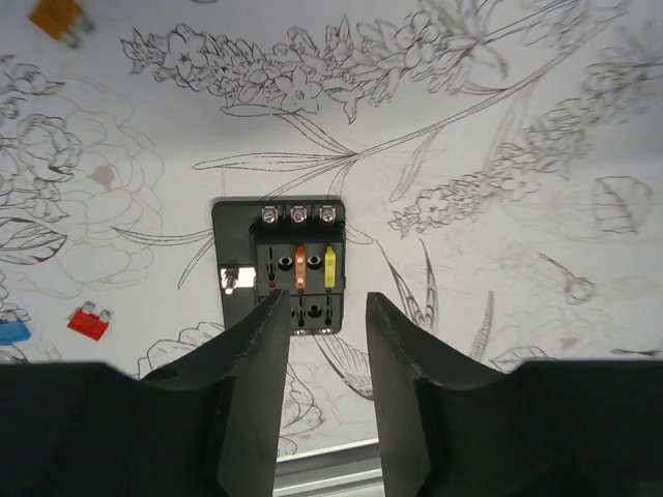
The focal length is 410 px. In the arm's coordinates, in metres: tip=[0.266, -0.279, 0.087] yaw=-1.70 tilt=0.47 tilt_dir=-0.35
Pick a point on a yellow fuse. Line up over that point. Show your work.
Yellow fuse: pixel (329, 256)
Going straight down, the gripper lands at: (305, 233)
Error right in the picture ≈ 0.011 m
Error up in the picture ≈ -0.009 m
Picture right, in the arm's axes = (cos(yaw), sin(yaw)) = (cos(-1.70), sin(-1.70)) = (-0.129, -0.992)
Picture up, in the arm's axes = (-sin(yaw), cos(yaw)) = (0.992, -0.129)
Move = error right · picture right + error up · picture up = 0.011 · (-0.129, -0.992) + (-0.009) · (0.992, -0.129) = (-0.010, -0.010) m
Target = tip + move = (0.266, -0.279) + (-0.010, -0.010) = (0.256, -0.289) m
Length of the move = √((-0.010)² + (-0.010)²) = 0.014 m
Lined up before moving (within 0.02 m)? 0.014 < 0.02, so yes
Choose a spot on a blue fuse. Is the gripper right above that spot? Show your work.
Blue fuse: pixel (15, 331)
Going straight down, the gripper lands at: (305, 233)
Error right in the picture ≈ -0.171 m
Error up in the picture ≈ -0.060 m
Picture right, in the arm's axes = (cos(yaw), sin(yaw)) = (cos(-1.70), sin(-1.70)) = (-0.129, -0.992)
Picture up, in the arm's axes = (-sin(yaw), cos(yaw)) = (0.992, -0.129)
Move = error right · picture right + error up · picture up = -0.171 · (-0.129, -0.992) + (-0.060) · (0.992, -0.129) = (-0.037, 0.177) m
Target = tip + move = (0.266, -0.279) + (-0.037, 0.177) = (0.229, -0.102) m
Length of the move = √((-0.037)² + 0.177²) = 0.181 m
Lined up (within 0.02 m)? 0.181 ≥ 0.02, so no
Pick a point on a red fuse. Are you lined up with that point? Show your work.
Red fuse: pixel (90, 325)
Going straight down, the gripper lands at: (305, 233)
Error right in the picture ≈ -0.127 m
Error up in the picture ≈ -0.058 m
Picture right, in the arm's axes = (cos(yaw), sin(yaw)) = (cos(-1.70), sin(-1.70)) = (-0.129, -0.992)
Picture up, in the arm's axes = (-sin(yaw), cos(yaw)) = (0.992, -0.129)
Move = error right · picture right + error up · picture up = -0.127 · (-0.129, -0.992) + (-0.058) · (0.992, -0.129) = (-0.041, 0.133) m
Target = tip + move = (0.266, -0.279) + (-0.041, 0.133) = (0.225, -0.146) m
Length of the move = √((-0.041)² + 0.133²) = 0.139 m
Lined up (within 0.02 m)? 0.139 ≥ 0.02, so no
